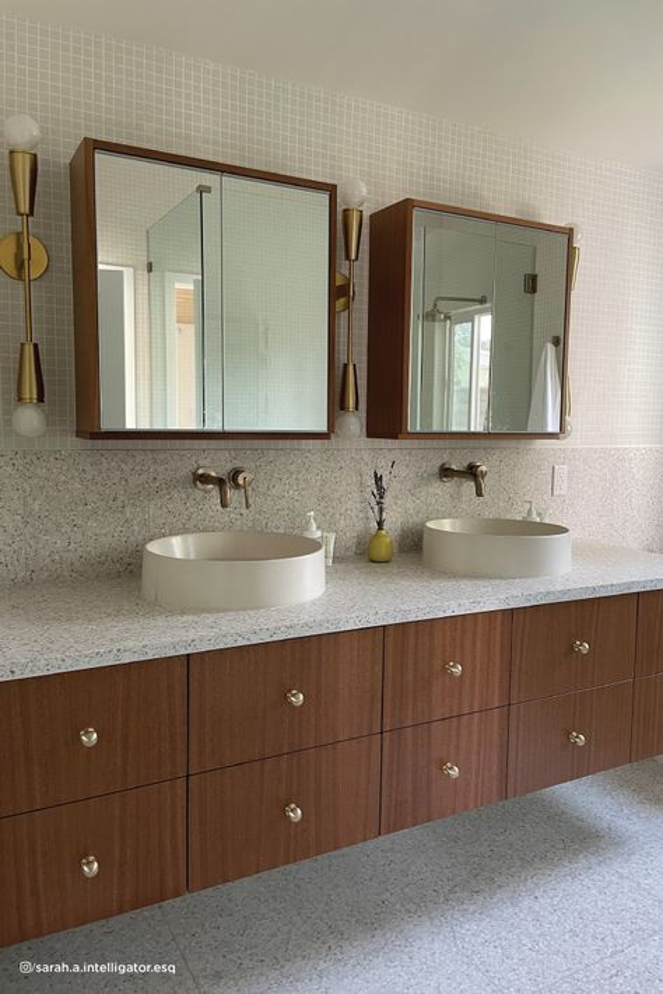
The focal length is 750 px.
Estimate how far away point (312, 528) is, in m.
2.131
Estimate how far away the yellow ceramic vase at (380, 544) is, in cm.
223.8
